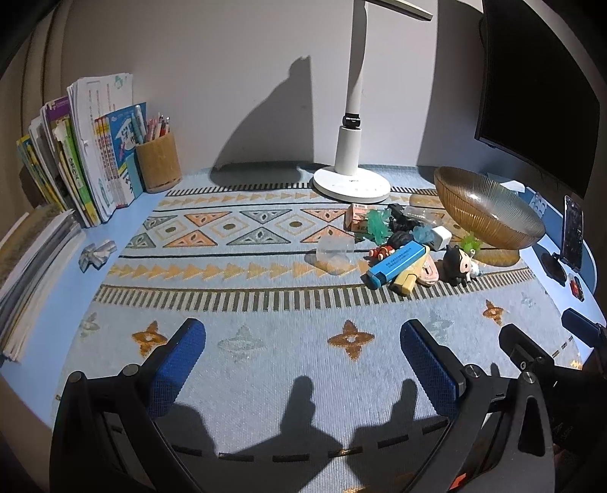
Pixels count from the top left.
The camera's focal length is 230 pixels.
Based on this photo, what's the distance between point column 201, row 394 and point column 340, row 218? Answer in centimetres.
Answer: 30.1
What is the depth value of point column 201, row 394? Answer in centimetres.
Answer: 15.3
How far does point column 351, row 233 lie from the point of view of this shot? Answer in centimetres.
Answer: 32.7
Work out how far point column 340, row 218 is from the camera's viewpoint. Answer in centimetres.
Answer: 35.6
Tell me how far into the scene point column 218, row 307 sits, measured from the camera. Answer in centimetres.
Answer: 22.3
